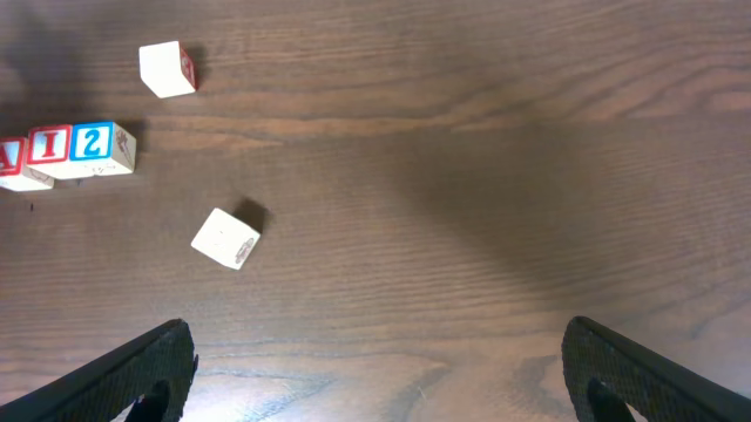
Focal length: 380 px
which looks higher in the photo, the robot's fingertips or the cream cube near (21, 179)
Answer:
the cream cube near (21, 179)
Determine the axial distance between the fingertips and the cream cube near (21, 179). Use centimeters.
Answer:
19.0 cm
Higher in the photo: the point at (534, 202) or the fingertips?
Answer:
the point at (534, 202)
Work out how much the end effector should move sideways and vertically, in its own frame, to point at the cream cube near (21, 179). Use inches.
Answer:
left 10.3 in; down 1.0 in
